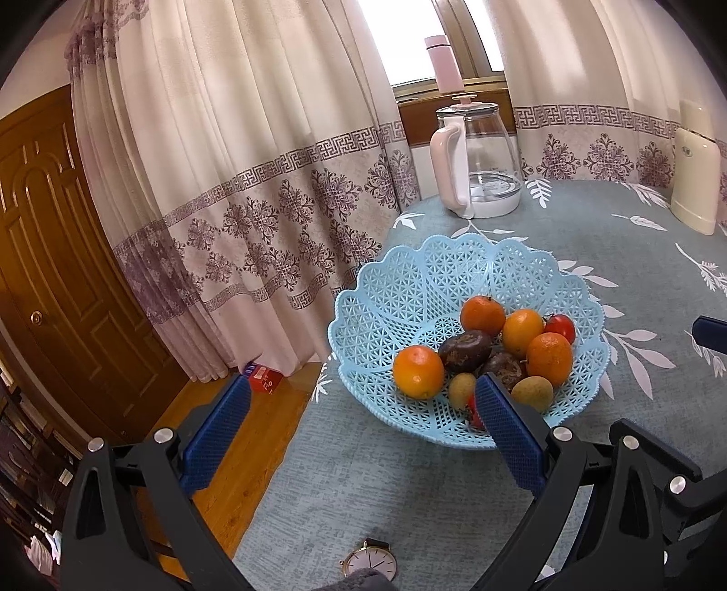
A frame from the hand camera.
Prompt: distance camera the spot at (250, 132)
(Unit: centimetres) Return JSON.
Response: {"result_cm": 60.6}

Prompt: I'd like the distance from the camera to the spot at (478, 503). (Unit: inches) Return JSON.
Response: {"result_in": 5.0}

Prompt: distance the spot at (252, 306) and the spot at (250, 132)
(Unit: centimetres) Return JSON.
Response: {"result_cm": 70.8}

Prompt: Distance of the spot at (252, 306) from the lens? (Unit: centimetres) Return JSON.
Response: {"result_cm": 110.9}

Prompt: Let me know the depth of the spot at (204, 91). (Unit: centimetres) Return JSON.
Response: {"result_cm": 52.7}

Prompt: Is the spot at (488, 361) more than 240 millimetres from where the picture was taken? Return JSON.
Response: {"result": false}

